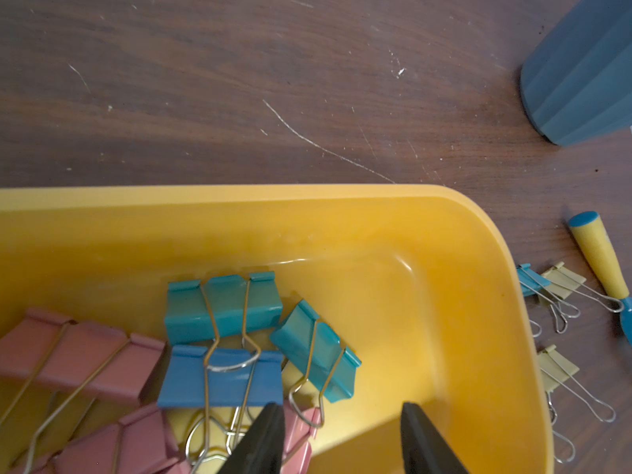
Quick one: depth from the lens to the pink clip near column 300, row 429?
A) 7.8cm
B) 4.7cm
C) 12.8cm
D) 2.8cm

C

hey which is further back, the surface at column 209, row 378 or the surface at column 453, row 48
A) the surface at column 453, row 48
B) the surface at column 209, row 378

A

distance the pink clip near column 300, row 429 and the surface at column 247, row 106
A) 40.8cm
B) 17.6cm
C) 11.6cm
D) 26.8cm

B

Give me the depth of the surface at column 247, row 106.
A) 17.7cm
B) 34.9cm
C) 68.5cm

A

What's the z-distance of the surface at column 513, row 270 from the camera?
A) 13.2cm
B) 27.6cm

A

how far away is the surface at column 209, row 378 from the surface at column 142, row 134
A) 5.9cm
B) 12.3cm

B

